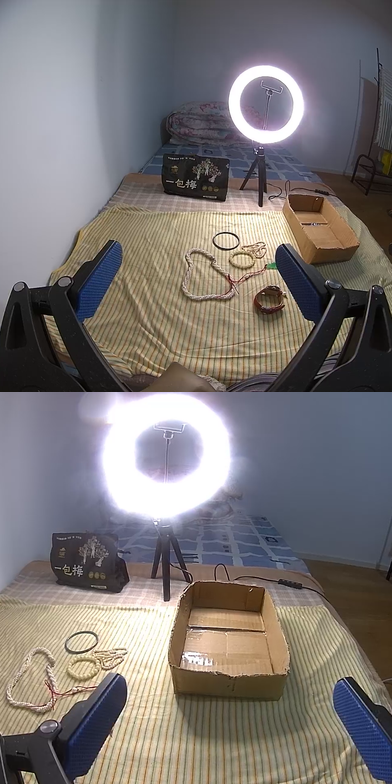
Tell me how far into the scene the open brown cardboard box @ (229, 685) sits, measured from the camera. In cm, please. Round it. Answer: 31 cm.
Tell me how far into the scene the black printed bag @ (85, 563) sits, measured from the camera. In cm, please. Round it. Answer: 62 cm.
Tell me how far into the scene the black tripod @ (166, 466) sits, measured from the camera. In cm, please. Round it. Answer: 51 cm.
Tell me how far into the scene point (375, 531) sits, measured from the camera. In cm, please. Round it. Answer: 170 cm.
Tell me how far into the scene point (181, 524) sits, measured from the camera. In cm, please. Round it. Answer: 135 cm.
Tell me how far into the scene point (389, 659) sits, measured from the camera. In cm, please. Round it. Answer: 84 cm.
